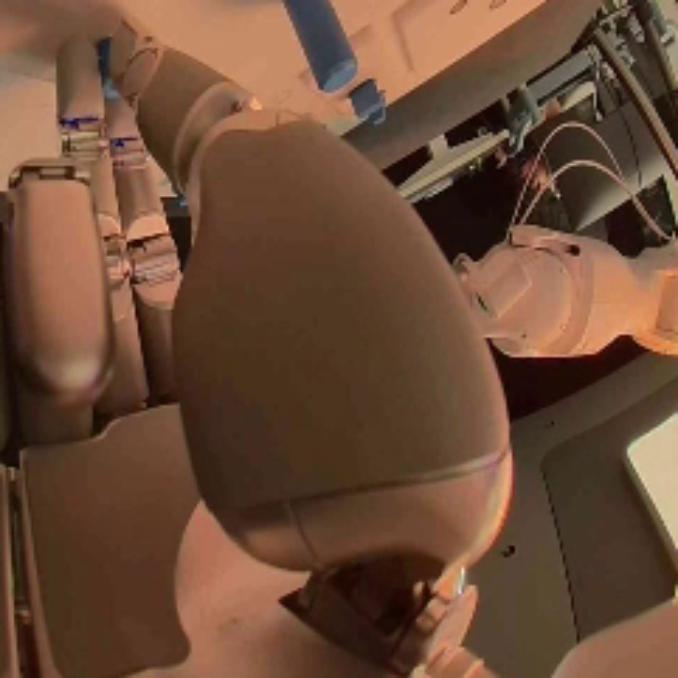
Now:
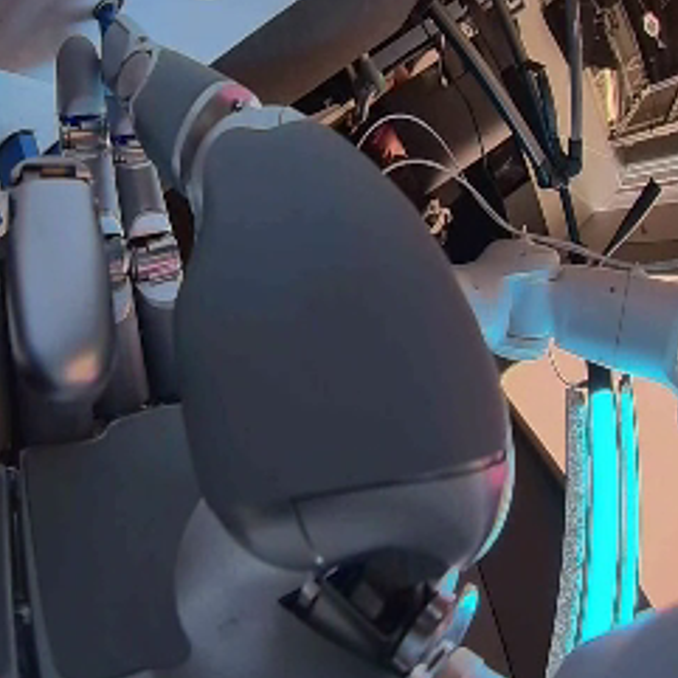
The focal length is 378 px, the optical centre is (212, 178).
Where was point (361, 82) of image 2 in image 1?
[515, 113]
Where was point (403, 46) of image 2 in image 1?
[560, 77]
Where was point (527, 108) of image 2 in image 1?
[677, 134]
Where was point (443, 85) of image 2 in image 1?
[598, 119]
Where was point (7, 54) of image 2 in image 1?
[405, 21]
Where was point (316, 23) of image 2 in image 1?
[519, 41]
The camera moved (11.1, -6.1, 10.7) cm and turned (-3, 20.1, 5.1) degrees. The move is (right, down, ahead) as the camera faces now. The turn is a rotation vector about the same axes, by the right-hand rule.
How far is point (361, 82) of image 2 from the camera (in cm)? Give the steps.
Same point in image 1: (515, 113)
Lens distortion: too large to triangulate
Estimated depth ~ 131.4 cm
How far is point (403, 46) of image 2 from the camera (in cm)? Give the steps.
Same point in image 1: (560, 77)
Lens distortion: too large to triangulate
Estimated depth ~ 119.6 cm
